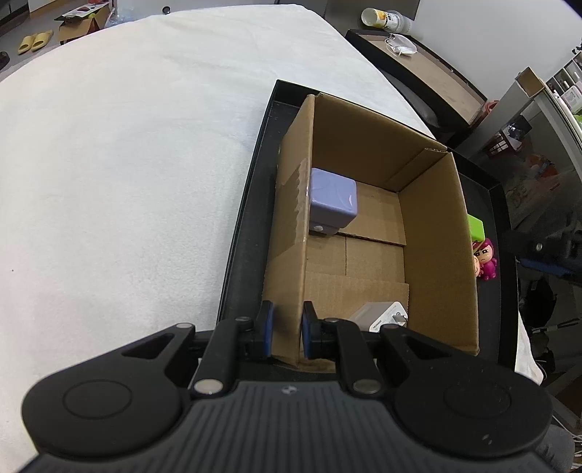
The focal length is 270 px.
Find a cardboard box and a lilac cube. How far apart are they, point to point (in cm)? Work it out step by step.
Cardboard box: at (405, 248), depth ~ 26.5 cm
Lilac cube: at (334, 199), depth ~ 20.7 cm
Offset across the image ~ 9.5 cm
Depth offset = 26.5 - 20.7 = 5.8 cm
Total distance = sqrt(offset across the image**2 + depth offset**2) = sqrt(9.5**2 + 5.8**2) = 11.1 cm
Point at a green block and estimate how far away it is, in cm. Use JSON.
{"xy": [475, 225], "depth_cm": 27.0}
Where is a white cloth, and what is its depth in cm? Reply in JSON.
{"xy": [128, 130], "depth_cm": 23.9}
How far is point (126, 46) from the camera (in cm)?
28.2
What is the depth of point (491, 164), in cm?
53.6
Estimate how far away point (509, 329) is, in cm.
28.3
